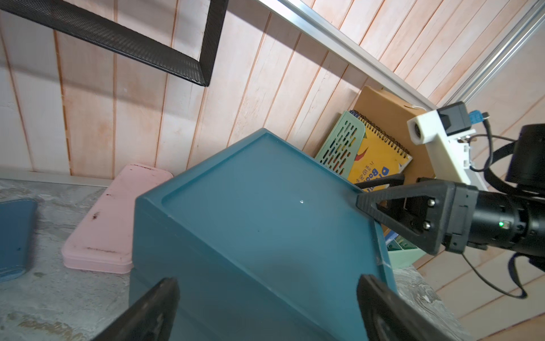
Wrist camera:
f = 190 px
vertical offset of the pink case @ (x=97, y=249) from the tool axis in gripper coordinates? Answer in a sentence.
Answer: The up/down move of the end effector in its own frame that lines it up with the pink case @ (x=97, y=249) is 4.3 in down.
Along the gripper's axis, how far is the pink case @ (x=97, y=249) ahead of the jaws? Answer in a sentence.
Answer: The gripper's remaining advance to be level with the pink case is 4.8 in.
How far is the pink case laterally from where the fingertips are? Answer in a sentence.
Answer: Relative to the jaws, the side-to-side position of the pink case is 8.9 in to the left.
